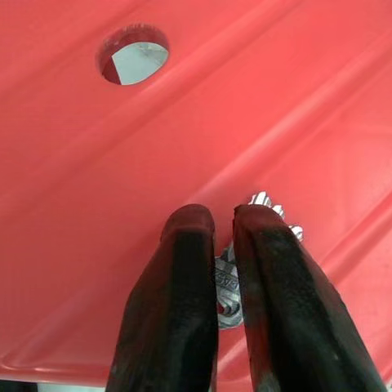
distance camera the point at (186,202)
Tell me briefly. About 4.7 inches from the camera.
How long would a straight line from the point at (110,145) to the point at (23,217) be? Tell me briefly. Somewhere around 1.5 inches.
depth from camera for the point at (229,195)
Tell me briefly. 4.7 inches, roughly.
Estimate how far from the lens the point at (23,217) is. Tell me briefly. Depth: 4.5 inches.
